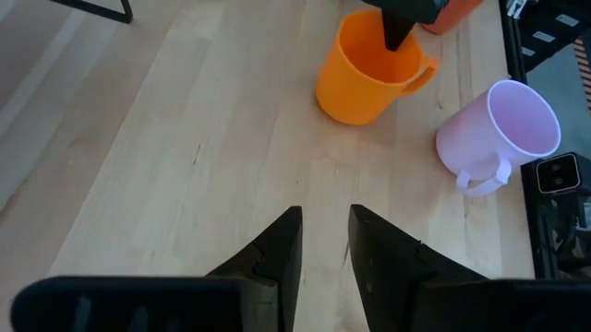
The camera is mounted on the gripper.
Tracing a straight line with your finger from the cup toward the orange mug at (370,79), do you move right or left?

left

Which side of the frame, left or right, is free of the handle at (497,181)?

left

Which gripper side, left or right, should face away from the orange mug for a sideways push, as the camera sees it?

left

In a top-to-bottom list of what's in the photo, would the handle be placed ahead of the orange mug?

no

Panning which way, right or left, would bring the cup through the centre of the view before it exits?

right

